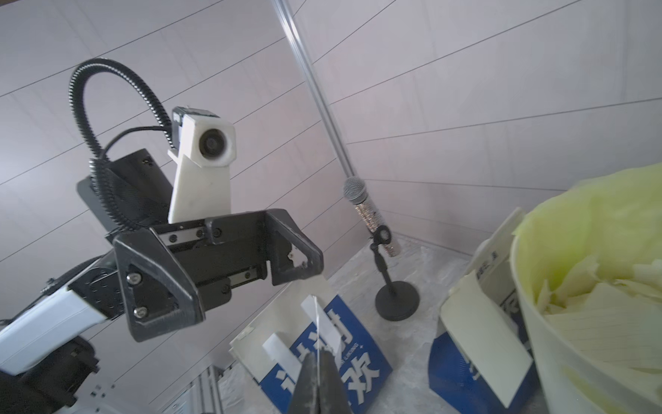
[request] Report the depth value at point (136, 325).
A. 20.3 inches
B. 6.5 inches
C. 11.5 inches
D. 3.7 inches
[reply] B.
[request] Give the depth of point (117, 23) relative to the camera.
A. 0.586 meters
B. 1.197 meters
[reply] A.
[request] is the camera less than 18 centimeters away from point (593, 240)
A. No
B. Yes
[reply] A.
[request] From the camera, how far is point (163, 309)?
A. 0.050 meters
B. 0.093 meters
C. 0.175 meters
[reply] C.
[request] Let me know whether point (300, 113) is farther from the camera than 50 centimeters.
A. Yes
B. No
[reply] A.
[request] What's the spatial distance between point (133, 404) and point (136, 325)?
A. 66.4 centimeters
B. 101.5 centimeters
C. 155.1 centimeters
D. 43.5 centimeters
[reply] D.
